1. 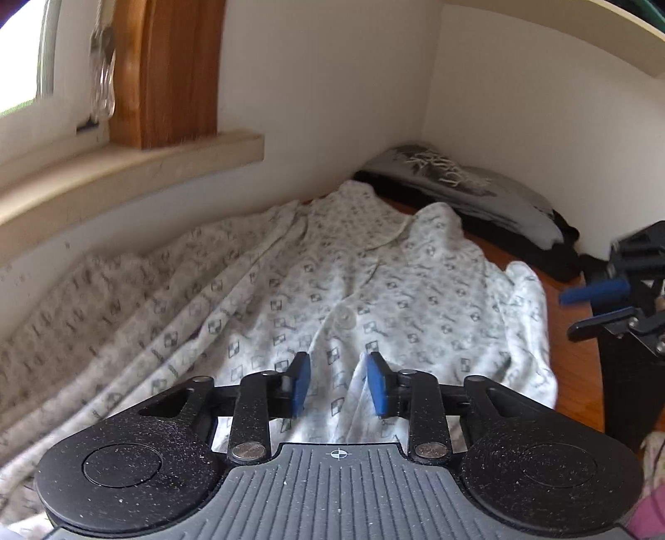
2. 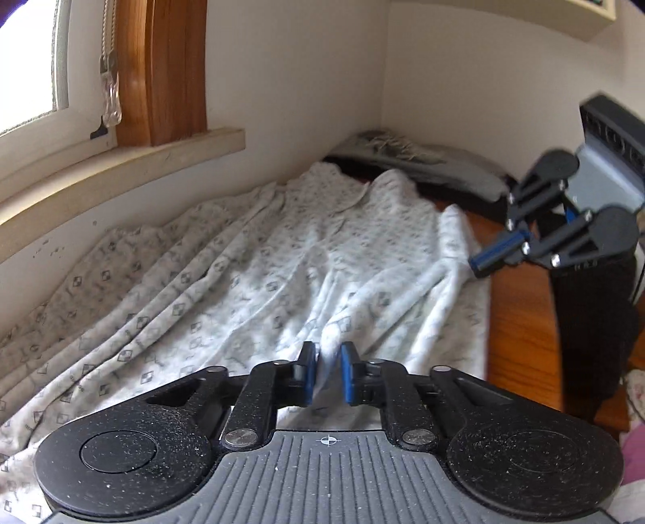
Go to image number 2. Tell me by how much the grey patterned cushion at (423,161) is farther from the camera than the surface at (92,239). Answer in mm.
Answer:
287 mm
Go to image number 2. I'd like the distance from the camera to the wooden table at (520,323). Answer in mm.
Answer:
235 mm
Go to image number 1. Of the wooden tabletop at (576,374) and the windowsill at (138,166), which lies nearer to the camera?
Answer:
The windowsill
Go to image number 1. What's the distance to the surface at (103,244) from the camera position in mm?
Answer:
204 mm
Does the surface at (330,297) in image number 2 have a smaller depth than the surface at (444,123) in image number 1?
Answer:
Yes
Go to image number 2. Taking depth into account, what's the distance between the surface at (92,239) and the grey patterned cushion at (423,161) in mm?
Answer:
534 mm
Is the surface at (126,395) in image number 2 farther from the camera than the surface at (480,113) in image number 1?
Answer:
No
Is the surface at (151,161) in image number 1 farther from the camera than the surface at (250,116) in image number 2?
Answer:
No
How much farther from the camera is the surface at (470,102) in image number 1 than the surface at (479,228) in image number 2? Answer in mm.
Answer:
178 mm
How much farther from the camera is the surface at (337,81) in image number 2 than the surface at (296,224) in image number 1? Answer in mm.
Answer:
177 mm
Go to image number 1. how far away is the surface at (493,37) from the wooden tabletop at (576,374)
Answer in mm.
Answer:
685 mm
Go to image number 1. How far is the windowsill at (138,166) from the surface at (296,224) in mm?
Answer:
186 mm
